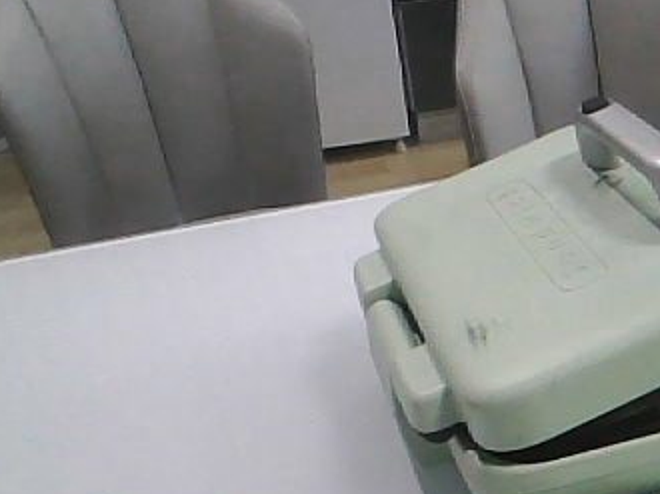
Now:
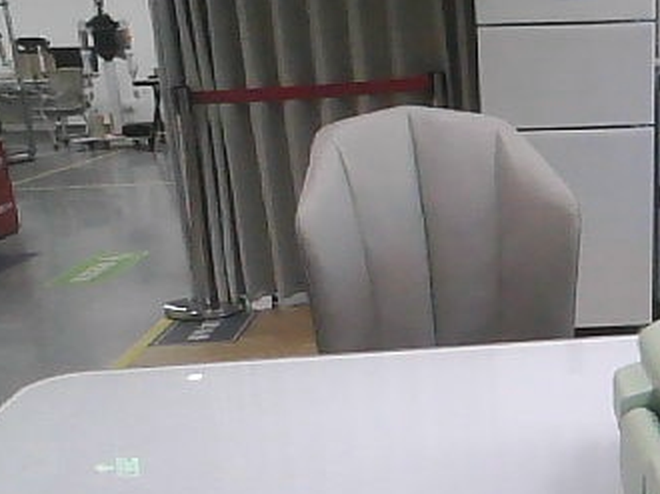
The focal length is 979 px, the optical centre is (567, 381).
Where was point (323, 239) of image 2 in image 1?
[19, 94]
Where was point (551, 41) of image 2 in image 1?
out of view
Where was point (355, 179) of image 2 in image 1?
[43, 20]
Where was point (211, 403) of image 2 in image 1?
out of view
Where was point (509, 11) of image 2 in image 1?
out of view
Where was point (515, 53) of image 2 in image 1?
out of view
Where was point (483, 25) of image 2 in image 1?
out of view
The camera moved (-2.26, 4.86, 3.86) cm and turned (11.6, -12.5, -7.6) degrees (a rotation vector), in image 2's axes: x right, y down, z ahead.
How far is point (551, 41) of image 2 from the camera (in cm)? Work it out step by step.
Match in image 1: out of view, so can't triangulate
Estimated depth: about 316.6 cm
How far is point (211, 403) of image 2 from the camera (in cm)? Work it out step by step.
Match in image 1: out of view, so can't triangulate
Estimated depth: about 78.5 cm
